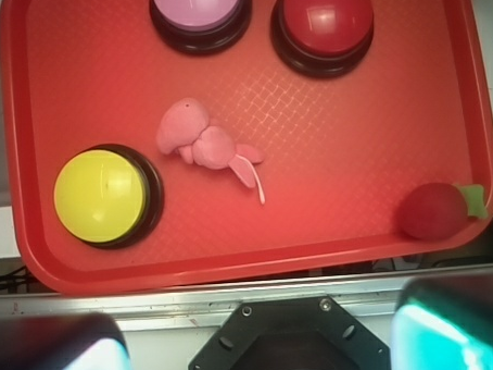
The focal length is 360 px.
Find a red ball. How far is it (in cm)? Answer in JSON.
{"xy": [433, 210], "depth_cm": 27.4}
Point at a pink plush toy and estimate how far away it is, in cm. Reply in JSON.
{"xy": [202, 144], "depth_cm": 27.1}
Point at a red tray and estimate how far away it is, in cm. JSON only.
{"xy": [392, 157], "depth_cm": 30.4}
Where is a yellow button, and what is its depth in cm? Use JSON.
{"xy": [101, 196], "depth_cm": 25.9}
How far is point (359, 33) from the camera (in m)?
0.273
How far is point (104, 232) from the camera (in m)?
0.262
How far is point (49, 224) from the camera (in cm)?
29.5
